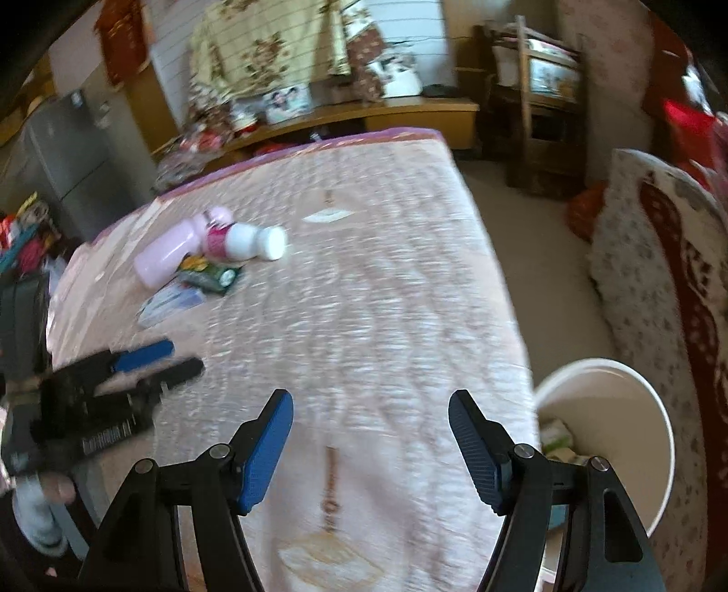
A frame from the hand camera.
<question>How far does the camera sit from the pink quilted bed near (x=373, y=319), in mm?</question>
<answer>244mm</answer>
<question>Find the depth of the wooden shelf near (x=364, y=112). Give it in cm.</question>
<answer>105.4cm</answer>
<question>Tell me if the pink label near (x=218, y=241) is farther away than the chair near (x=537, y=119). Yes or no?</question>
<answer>no</answer>
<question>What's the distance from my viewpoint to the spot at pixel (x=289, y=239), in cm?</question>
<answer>34.5cm</answer>
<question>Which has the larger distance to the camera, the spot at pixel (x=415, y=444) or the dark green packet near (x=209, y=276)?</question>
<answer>the dark green packet near (x=209, y=276)</answer>
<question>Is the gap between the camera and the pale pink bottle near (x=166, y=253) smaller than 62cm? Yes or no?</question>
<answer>yes</answer>
